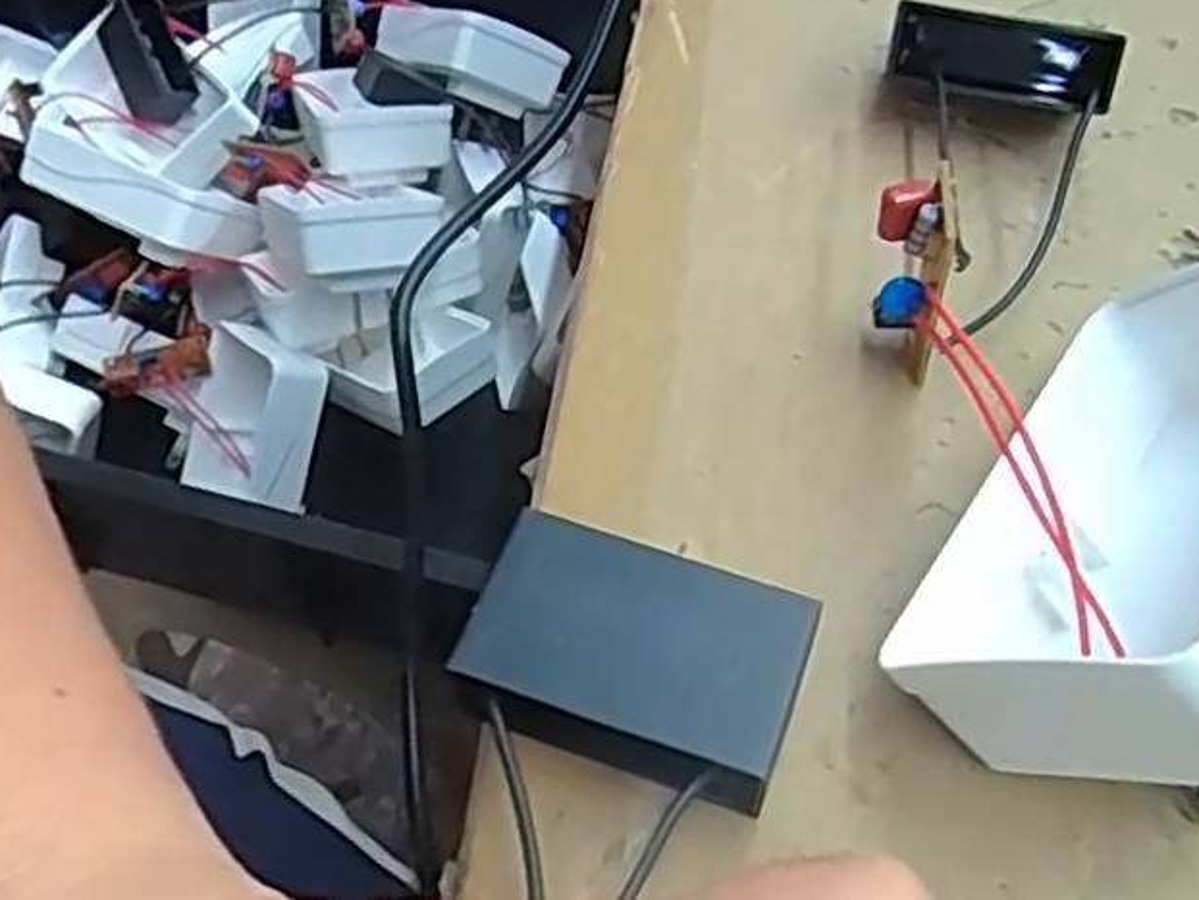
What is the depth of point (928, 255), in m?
0.203
